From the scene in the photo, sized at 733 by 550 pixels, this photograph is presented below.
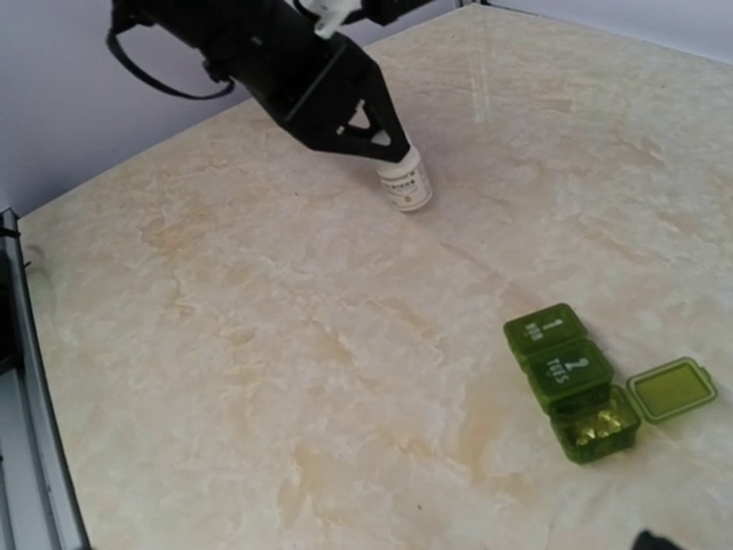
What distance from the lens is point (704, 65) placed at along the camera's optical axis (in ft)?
1.793

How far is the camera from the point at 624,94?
530 mm

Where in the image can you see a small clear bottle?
(407, 185)

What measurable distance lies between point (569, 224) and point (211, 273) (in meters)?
0.276

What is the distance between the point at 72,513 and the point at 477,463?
0.234 metres

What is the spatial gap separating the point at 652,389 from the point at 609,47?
0.495 m

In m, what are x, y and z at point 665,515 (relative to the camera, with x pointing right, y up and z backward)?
(0.141, -0.110, -0.240)

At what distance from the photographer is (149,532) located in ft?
0.959

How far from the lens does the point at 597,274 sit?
1.190 ft

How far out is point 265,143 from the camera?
1.996 ft

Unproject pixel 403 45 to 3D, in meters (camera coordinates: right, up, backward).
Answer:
(0.057, 0.307, -0.747)

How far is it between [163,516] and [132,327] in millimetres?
172

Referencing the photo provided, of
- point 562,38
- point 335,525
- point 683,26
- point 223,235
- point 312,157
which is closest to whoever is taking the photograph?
point 335,525

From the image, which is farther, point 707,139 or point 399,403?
point 707,139

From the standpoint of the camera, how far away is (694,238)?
1.201 feet

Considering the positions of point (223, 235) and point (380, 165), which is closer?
point (380, 165)

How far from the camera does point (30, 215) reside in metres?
0.623

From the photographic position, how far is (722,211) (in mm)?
379
